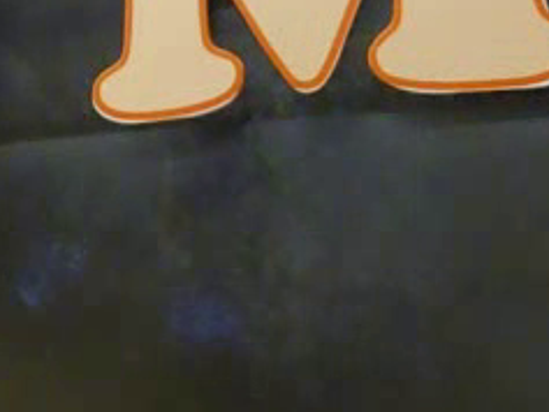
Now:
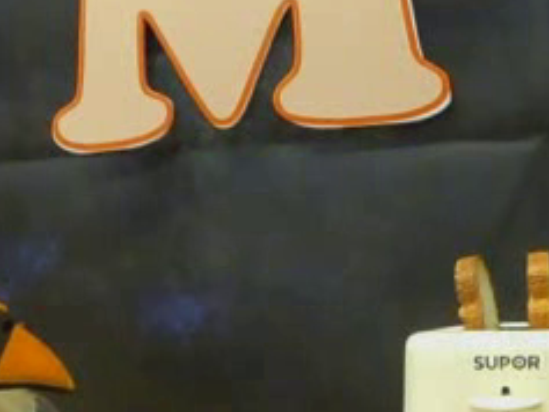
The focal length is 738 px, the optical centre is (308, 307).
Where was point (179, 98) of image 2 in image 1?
[251, 56]
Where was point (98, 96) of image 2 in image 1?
[150, 54]
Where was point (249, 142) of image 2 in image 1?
[337, 110]
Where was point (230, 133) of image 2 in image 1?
[314, 98]
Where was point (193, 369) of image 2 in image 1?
[265, 388]
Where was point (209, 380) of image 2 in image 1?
[285, 402]
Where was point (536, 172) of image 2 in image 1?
out of view
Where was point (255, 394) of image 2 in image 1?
out of view
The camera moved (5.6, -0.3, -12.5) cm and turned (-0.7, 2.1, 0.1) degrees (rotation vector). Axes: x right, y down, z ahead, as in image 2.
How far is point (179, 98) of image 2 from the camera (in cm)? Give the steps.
Same point in image 1: (251, 56)
Lens distortion: too large to triangulate
Depth by eye ≈ 64.9 cm
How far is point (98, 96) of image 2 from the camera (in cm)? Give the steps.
Same point in image 1: (150, 54)
Lens distortion: too large to triangulate
Depth by eye ≈ 66.6 cm
